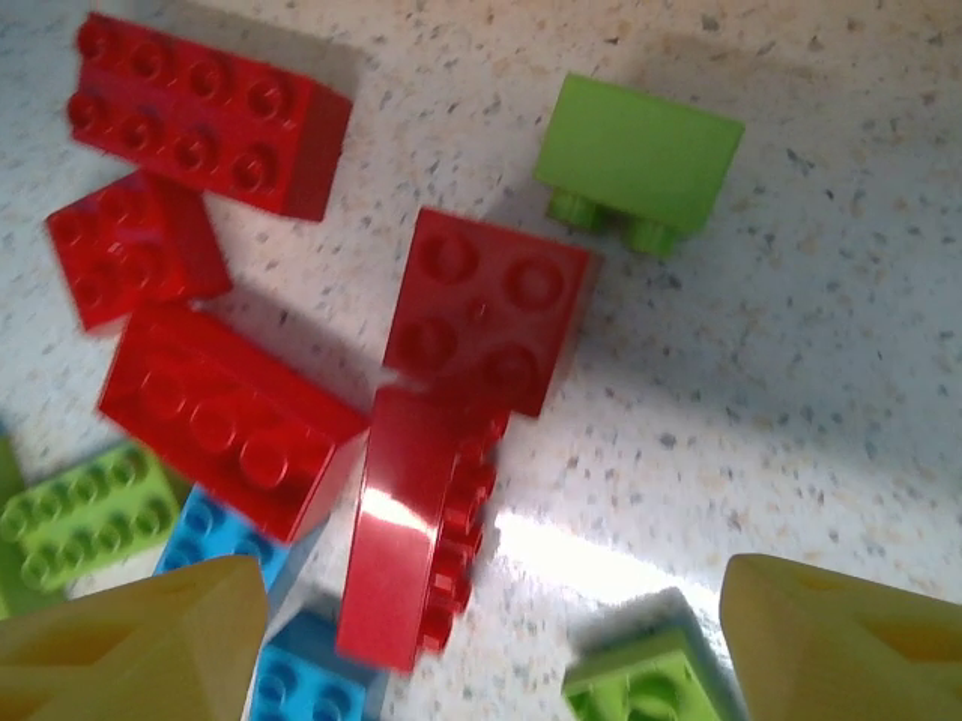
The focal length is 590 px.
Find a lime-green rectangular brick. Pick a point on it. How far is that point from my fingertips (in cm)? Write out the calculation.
Where the fingertips would meet: at (491, 584), depth ≈ 9.3 cm
Lime-green rectangular brick: at (101, 511), depth ≈ 17.5 cm
Ahead = object depth − fingertip depth = 17.5 − 9.3 = 8.2 cm
Right of the fingertips ≈ -11.6 cm
Down from the fingertips ≈ 0.9 cm
Straight-line distance = √(ahead² + right² + down²) = √(8.2² + (-11.6)² + 0.9²) = 14.2 cm
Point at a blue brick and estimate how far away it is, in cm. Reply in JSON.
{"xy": [305, 682], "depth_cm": 15.5}
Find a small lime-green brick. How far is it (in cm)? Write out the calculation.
Position in the image: (636, 156)
Edge pixels: (544, 138), (715, 195)
Span in pixels = √((715 − 544)² + (195 − 138)²) = 180 px
True span ≈ 3.1 cm
Depth = focal length × true span ÷ span in pixels = 590 × 3.1 ÷ 180 = 10.2 cm
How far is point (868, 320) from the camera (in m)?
0.123
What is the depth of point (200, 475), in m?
0.147
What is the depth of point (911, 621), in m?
0.070
